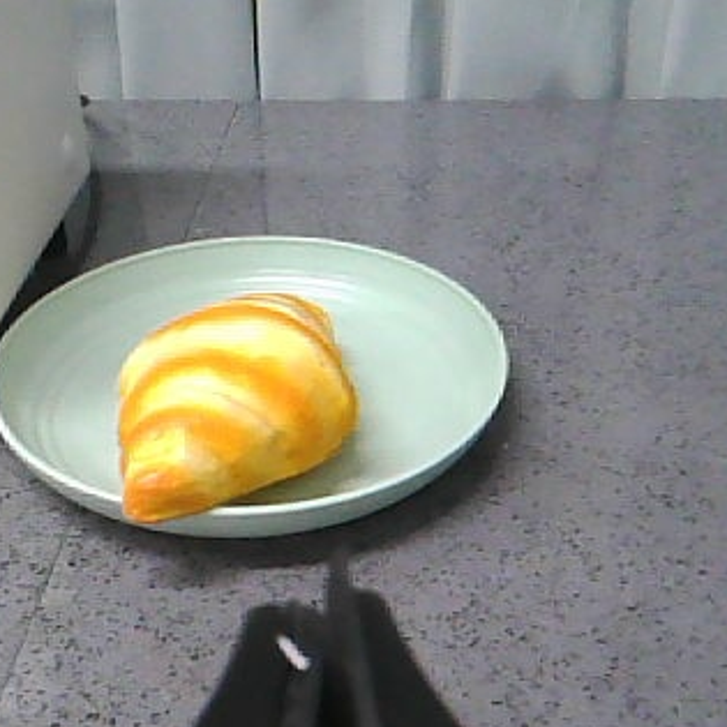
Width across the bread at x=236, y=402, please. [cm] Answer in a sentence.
The width across the bread at x=236, y=402 works out to 8.0 centimeters.
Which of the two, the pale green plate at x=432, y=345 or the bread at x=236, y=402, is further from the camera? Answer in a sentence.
Of the two, the pale green plate at x=432, y=345 and the bread at x=236, y=402, the farther is the pale green plate.
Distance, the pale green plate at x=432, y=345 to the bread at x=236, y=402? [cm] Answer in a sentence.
As the crow flies, the pale green plate at x=432, y=345 to the bread at x=236, y=402 is 13.0 centimeters.
